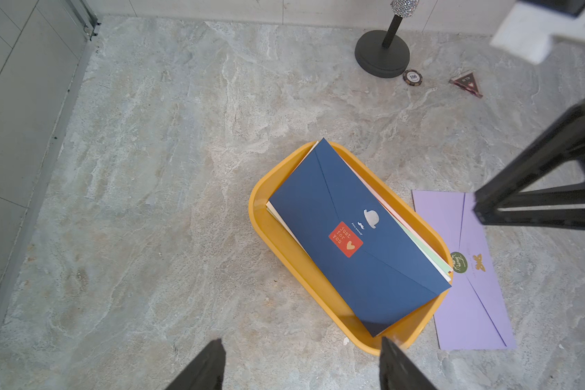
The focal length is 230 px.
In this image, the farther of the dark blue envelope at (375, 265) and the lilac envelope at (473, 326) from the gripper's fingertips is the lilac envelope.
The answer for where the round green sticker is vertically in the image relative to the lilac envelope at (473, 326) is up.
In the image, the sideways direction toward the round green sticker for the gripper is right.
